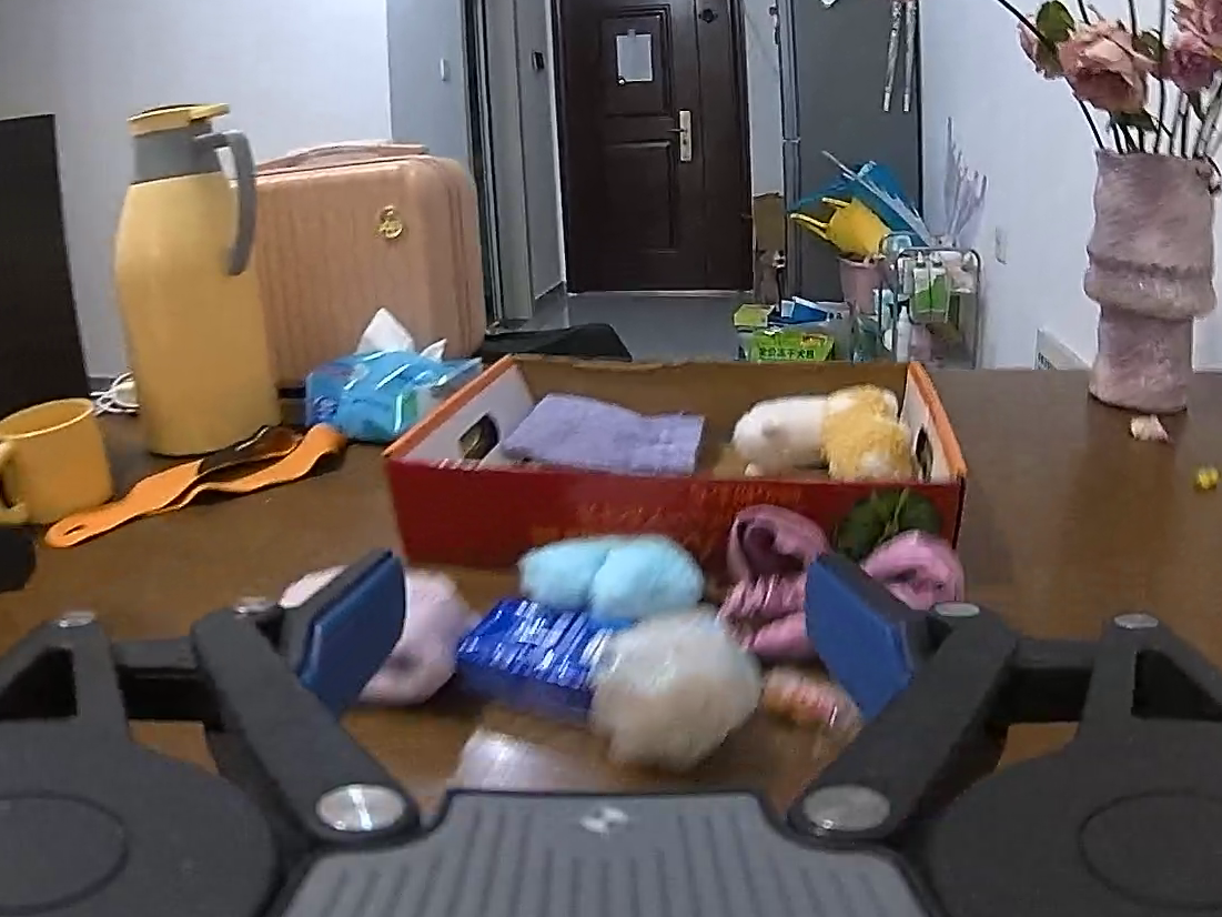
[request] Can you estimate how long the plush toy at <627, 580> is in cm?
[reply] 8.9
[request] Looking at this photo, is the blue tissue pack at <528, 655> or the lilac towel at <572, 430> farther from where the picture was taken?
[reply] lilac towel
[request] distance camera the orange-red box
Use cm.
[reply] 46.7
